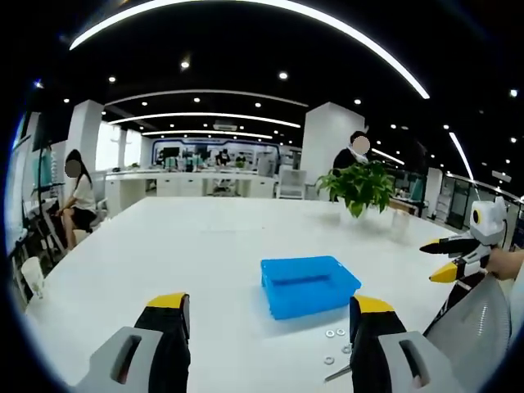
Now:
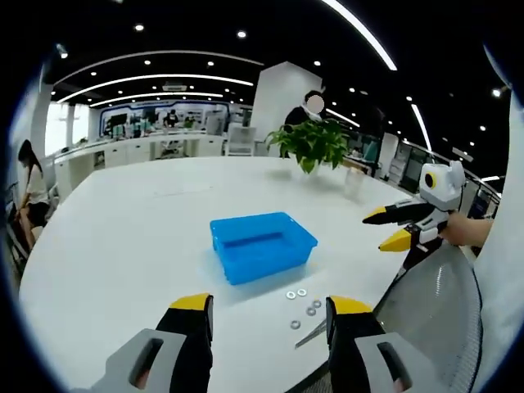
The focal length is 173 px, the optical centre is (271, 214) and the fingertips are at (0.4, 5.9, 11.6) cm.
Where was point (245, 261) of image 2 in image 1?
[291, 299]
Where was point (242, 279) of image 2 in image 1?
[286, 315]
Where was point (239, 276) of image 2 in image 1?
[283, 312]
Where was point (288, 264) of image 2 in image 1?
[331, 305]
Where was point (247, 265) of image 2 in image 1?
[292, 303]
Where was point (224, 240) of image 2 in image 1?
[274, 278]
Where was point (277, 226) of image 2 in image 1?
[324, 269]
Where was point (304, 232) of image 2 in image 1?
[349, 276]
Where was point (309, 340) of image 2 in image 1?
[339, 376]
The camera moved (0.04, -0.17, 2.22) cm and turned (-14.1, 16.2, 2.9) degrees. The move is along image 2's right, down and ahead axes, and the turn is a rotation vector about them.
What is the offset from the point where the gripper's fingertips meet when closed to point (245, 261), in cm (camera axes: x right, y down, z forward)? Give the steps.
In image 1: (291, 299)
Lens distortion: too large to triangulate
Depth by eye ≈ 23.2 cm
Right of the camera ≈ -3.6 cm
Down from the camera ≈ 6.6 cm
Offset = (right, down, depth) − fingertips = (-3.6, 6.6, 23.2) − (0.4, 5.9, 11.6) = (-4.0, 0.7, 11.6) cm
Between the fingers? no
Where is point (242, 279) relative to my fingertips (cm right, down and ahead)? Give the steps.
In image 1: (286, 315)
Lens distortion: too large to triangulate
Depth by eye ≈ 25.2 cm
Right of the camera ≈ -4.4 cm
Down from the camera ≈ 10.1 cm
Offset = (right, down, depth) − fingertips = (-4.4, 10.1, 25.2) − (0.4, 5.9, 11.6) = (-4.8, 4.2, 13.6) cm
Between the fingers? no
